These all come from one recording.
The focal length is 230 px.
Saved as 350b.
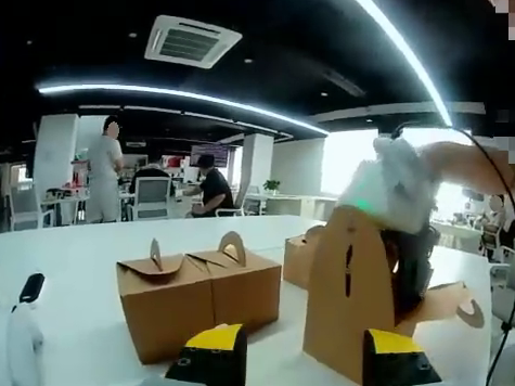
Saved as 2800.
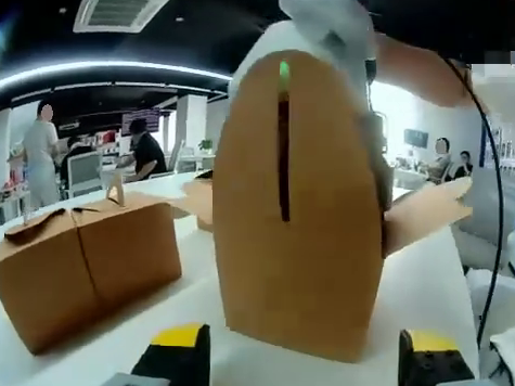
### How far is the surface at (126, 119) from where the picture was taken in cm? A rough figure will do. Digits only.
268

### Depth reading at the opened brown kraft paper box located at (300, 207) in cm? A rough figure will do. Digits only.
10

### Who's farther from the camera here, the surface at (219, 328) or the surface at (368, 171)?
surface at (219, 328)

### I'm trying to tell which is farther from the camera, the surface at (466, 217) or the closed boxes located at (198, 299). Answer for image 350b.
surface at (466, 217)

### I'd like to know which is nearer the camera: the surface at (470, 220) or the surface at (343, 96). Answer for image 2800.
surface at (343, 96)

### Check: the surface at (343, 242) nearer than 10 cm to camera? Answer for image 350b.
No.

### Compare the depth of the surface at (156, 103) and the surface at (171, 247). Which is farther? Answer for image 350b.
surface at (156, 103)

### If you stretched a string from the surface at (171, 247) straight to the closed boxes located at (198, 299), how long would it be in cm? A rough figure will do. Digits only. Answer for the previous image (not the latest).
42

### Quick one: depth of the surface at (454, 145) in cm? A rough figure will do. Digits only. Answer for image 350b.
19

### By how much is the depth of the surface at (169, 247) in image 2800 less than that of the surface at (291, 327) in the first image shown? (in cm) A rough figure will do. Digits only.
4

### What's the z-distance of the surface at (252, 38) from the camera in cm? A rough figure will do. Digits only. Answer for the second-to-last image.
225

